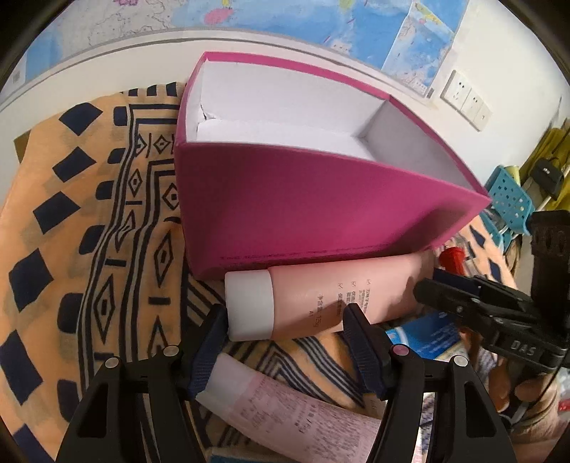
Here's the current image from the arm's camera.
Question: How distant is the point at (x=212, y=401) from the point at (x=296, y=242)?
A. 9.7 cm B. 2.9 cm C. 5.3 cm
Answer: A

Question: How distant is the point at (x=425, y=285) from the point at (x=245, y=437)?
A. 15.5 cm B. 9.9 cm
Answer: A

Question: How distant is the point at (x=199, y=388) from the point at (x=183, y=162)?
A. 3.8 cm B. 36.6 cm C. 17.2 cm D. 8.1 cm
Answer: D

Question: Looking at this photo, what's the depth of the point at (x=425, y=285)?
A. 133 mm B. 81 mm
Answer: A

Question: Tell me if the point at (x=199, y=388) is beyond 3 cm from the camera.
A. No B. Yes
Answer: B

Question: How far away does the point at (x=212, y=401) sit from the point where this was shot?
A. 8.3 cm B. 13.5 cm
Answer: A

